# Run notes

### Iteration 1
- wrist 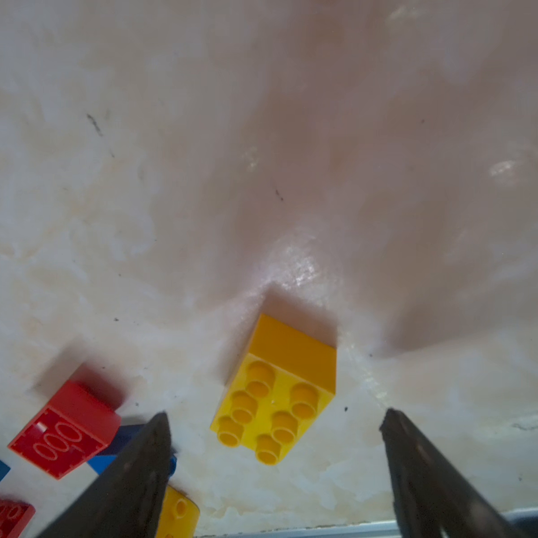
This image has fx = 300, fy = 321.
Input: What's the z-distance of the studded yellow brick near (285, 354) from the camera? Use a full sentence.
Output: The range from the camera to the studded yellow brick near (285, 354) is 10.2 centimetres.
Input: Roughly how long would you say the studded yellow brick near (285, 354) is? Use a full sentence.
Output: The physical length of the studded yellow brick near (285, 354) comes to roughly 5.0 centimetres.

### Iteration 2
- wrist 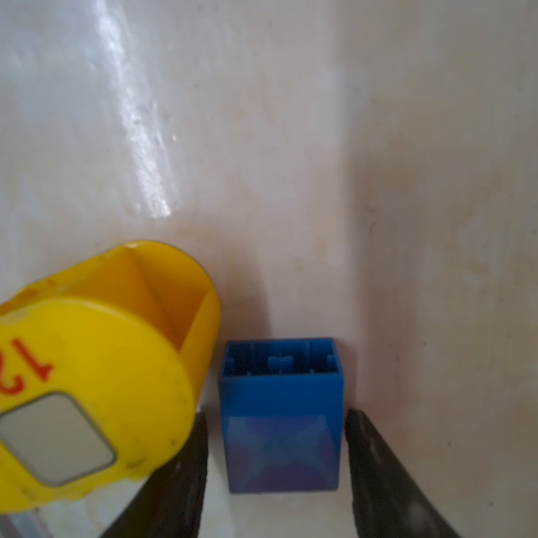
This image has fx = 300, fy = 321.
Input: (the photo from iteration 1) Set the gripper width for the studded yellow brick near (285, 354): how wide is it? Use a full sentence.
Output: The span of the studded yellow brick near (285, 354) from edge to edge is 3.1 centimetres.
